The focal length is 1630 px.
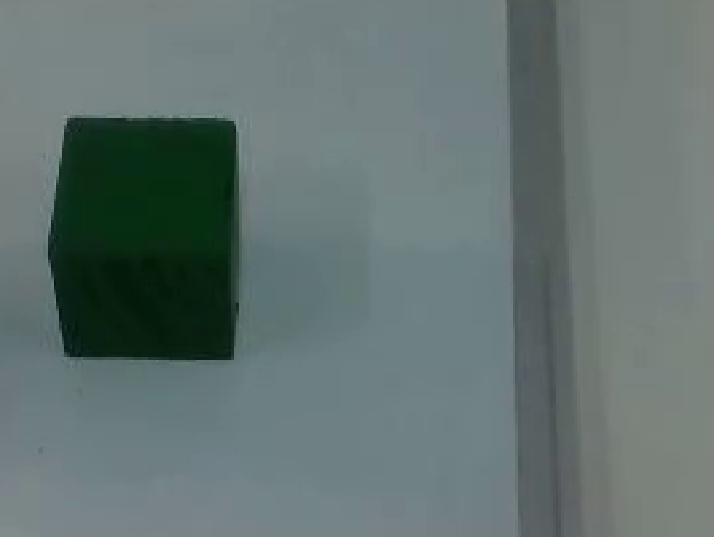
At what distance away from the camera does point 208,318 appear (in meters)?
0.453

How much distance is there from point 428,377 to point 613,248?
0.253 ft

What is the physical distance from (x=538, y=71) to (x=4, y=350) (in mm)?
202

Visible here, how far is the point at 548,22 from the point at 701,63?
53 millimetres

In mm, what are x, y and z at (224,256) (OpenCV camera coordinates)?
(-35, -3, 432)

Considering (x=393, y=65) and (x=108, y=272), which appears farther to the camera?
(x=393, y=65)

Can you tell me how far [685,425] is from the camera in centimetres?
46.0

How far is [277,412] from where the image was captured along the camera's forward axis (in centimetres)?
45.9

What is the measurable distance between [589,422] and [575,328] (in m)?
0.033

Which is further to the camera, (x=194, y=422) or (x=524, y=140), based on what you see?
(x=524, y=140)

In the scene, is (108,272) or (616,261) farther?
(616,261)

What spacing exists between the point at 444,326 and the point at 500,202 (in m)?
0.053

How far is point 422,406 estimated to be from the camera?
461 millimetres

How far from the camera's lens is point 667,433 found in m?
0.458

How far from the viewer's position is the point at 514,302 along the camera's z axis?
48.6 centimetres

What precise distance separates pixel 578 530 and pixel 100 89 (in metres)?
0.222

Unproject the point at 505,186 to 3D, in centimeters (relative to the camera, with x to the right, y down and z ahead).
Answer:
(4.7, -2.6, 51.6)

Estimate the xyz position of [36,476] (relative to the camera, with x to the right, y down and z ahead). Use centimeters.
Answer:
(-8.8, 5.7, 44.5)

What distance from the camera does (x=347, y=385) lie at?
46.6 centimetres

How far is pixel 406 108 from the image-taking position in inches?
21.20

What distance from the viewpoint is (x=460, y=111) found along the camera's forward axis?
21.17 inches

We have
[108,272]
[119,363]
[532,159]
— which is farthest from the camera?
[532,159]

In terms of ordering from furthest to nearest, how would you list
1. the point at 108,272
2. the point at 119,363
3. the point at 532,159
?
the point at 532,159, the point at 119,363, the point at 108,272
